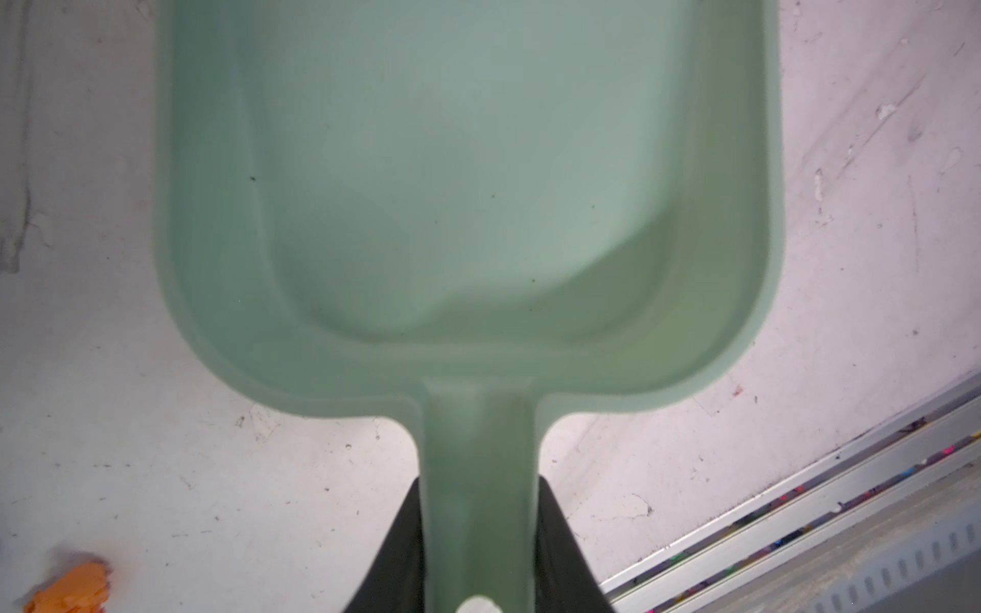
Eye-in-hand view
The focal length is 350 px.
> Report the horizontal and vertical correction that brings the gripper in line with the orange scrap. I need it in mm. Format: JSON Positive means right and up.
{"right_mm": -169, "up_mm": -80}
> What's the along-axis gap between the gripper tips and the orange scrap in mm? Format: JSON
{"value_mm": 19}
